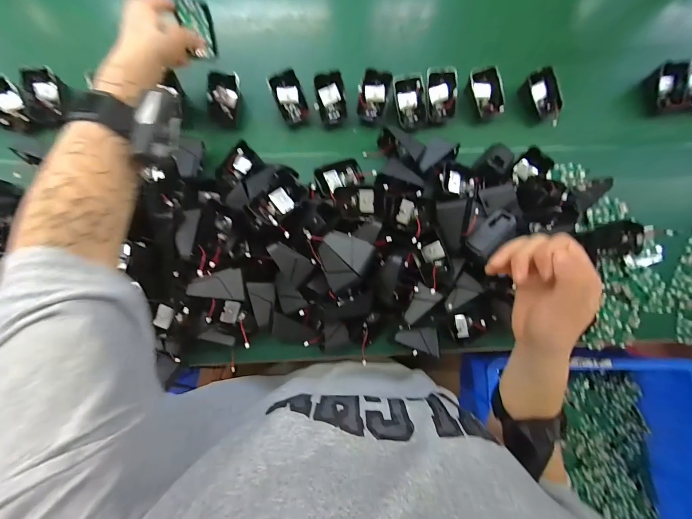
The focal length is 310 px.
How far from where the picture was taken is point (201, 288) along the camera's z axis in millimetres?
364

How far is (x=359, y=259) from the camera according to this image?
370mm

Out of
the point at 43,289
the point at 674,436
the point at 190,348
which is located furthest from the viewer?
the point at 674,436

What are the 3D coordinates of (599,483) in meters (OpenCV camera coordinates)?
(0.506, 0.448, 0.622)

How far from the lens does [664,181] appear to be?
1.767 ft

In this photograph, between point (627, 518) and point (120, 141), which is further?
point (627, 518)

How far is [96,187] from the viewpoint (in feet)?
0.864

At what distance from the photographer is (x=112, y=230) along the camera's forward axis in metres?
0.274

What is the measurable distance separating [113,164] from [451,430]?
0.378 meters

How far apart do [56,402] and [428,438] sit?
0.258 meters

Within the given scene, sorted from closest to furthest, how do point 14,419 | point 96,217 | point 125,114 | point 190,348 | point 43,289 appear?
point 14,419 → point 43,289 → point 96,217 → point 125,114 → point 190,348

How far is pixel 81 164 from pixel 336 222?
259 millimetres

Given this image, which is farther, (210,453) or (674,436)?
(674,436)

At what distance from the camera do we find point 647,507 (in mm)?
639

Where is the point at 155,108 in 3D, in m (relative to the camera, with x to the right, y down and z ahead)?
(-0.177, -0.141, 0.290)

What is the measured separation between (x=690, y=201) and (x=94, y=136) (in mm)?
809

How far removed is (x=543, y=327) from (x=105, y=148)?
16.72 inches

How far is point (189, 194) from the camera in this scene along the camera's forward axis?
41.8cm

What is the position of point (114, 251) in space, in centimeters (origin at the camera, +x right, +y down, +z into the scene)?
(-20.9, -0.7, 28.2)

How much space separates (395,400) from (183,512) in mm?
191

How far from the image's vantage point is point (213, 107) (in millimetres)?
464

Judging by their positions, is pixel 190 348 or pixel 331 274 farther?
pixel 190 348

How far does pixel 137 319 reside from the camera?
0.270 metres
